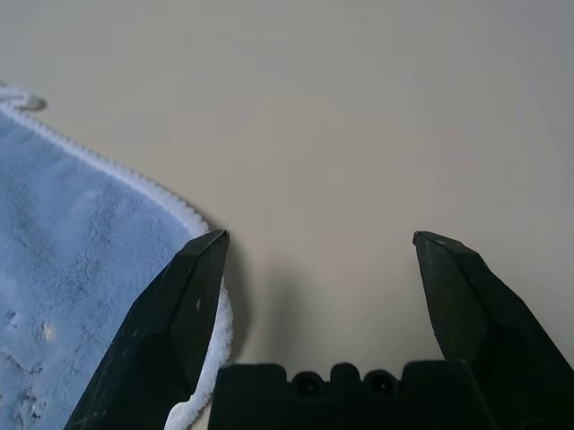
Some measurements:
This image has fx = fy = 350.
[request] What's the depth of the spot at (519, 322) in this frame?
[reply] Depth: 7.4 cm.
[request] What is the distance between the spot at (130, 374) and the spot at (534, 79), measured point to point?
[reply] Around 26.1 cm.
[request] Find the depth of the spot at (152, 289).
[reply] Estimated at 8.7 cm.
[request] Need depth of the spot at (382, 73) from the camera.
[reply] Maybe 22.6 cm.
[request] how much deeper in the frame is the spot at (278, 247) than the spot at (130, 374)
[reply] Roughly 9.9 cm farther from the camera.
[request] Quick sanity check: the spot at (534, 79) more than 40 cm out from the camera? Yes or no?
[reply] No
